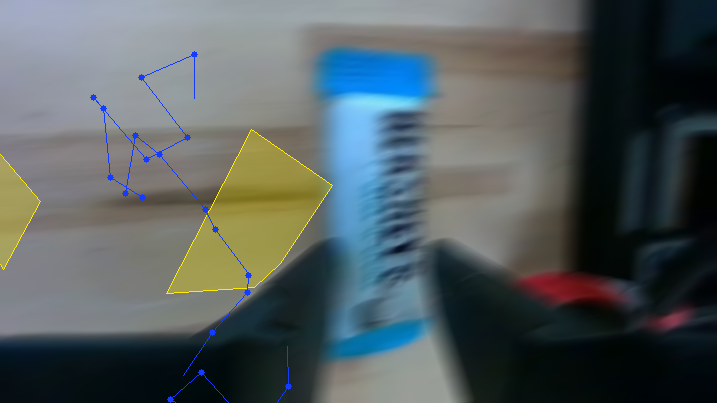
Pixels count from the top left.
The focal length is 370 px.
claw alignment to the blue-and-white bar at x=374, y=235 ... 0.2 inches left, then 0.3 inches up
